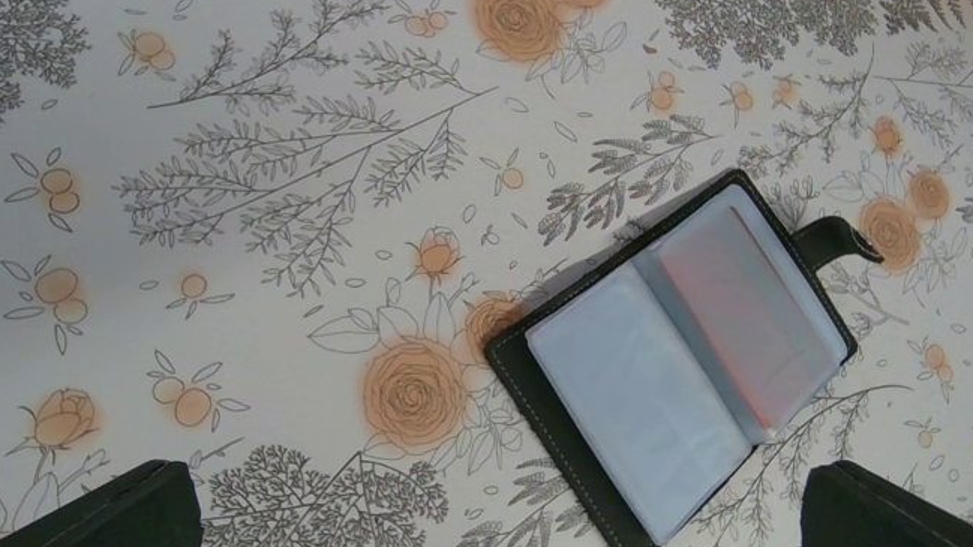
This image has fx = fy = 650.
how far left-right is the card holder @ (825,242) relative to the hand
right by 15.5 centimeters
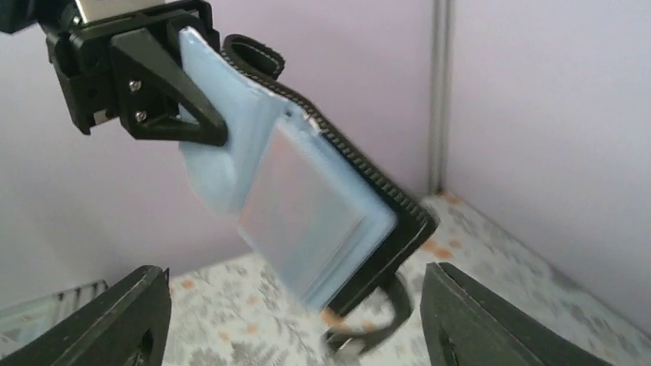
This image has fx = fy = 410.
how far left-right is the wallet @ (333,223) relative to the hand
right by 1.3 centimeters
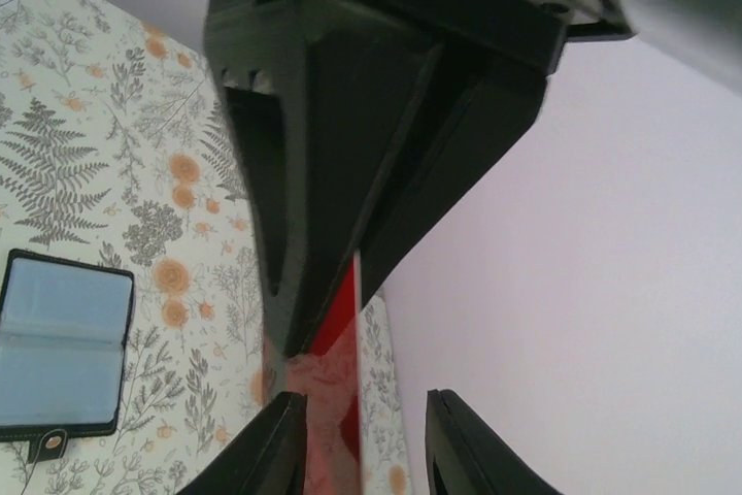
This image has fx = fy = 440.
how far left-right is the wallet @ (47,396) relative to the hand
left by 26.8 centimeters
